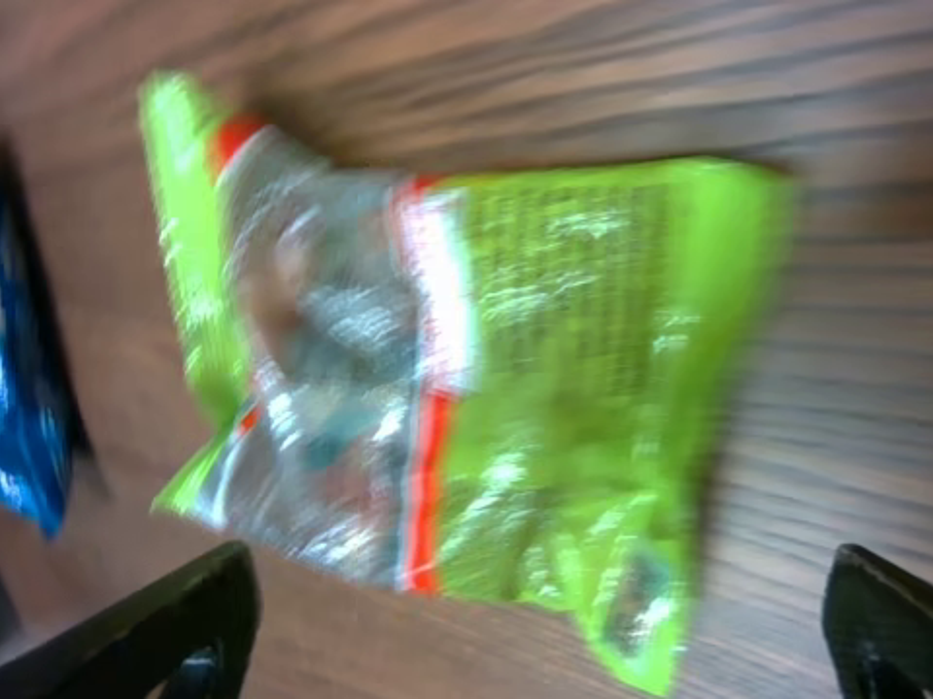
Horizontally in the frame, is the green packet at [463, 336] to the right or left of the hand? left
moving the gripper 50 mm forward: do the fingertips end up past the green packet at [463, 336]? No
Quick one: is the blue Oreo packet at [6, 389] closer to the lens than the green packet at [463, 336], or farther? farther
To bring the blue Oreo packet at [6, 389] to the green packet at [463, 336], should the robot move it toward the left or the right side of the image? right
